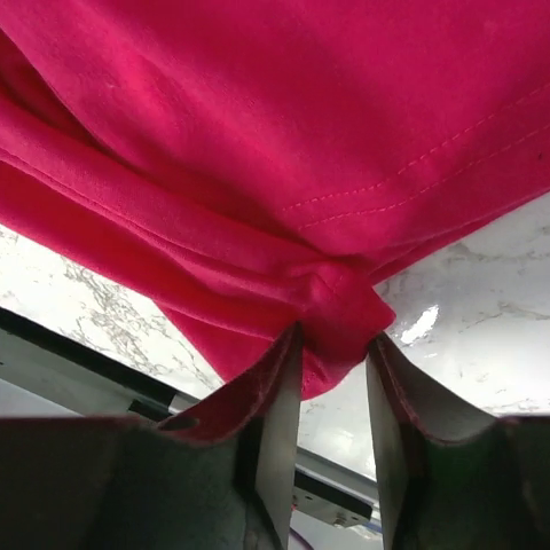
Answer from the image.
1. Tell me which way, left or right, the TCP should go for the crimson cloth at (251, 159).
Left.
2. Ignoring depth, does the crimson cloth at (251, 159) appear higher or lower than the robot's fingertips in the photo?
Higher.
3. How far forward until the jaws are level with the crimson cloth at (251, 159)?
About 1.6 cm.
